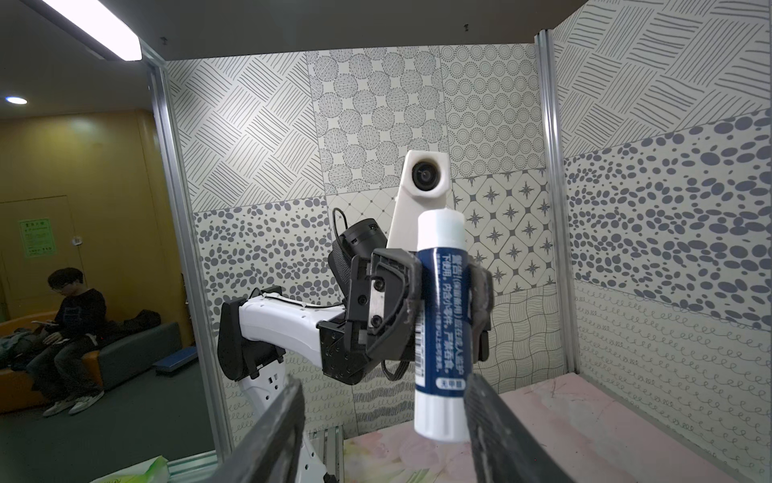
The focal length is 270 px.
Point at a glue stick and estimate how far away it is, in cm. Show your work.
Position in the image: (443, 334)
Edges: (415, 325), (469, 325)
Span in the image = 469 − 415 = 54 px
Physical span ≈ 2.2 cm
Distance from the camera = focal length × physical span ÷ span in the image = 270 × 2.2 ÷ 54 = 11.0 cm
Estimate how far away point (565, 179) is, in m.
0.790
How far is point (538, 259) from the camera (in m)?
0.825
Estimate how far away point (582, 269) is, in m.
0.774
